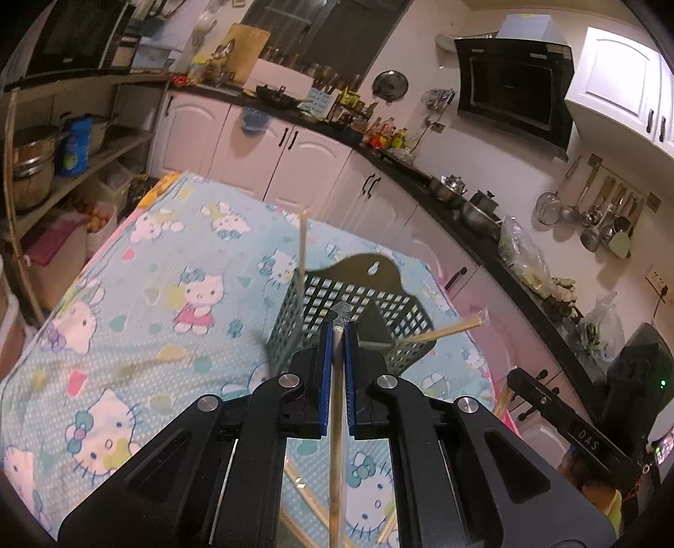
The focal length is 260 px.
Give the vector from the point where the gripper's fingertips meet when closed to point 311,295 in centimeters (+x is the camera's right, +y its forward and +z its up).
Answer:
(-2.7, 16.0, 0.5)

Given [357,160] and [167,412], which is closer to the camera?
[167,412]

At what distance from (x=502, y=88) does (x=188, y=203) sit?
5.152 ft

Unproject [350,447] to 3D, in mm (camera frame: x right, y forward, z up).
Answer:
(16, 242, -201)

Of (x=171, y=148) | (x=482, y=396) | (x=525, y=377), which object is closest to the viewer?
(x=525, y=377)

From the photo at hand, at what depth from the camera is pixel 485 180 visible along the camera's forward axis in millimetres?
1249

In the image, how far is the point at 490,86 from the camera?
1.026 meters

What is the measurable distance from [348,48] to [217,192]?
1.933 meters

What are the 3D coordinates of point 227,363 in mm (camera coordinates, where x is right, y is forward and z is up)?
(-123, 262, -107)

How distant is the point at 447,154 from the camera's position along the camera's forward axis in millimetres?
1534

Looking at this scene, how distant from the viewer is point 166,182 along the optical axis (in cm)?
46.7

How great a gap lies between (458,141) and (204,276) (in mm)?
1731

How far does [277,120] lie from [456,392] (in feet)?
4.992

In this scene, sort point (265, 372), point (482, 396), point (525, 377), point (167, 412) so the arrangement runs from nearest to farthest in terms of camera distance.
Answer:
1. point (525, 377)
2. point (167, 412)
3. point (265, 372)
4. point (482, 396)

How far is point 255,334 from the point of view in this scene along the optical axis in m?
0.314

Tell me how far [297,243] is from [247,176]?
1.180 m

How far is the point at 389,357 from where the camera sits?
285 millimetres

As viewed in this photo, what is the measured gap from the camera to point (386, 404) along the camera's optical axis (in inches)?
2.85

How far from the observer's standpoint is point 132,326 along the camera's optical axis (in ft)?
0.737

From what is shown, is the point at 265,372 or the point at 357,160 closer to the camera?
the point at 265,372

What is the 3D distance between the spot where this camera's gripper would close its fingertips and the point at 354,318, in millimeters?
201

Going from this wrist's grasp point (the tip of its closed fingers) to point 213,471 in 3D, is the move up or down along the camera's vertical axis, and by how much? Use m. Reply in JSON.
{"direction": "down", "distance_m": 0.019}

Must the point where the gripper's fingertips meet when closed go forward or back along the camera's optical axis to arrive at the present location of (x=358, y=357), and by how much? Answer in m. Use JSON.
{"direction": "back", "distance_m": 0.036}

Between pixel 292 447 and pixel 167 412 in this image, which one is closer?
pixel 167 412

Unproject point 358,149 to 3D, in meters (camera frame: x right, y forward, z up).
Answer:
(0.137, 1.477, 0.730)

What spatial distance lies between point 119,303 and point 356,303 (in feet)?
0.986

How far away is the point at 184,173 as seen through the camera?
51.0cm
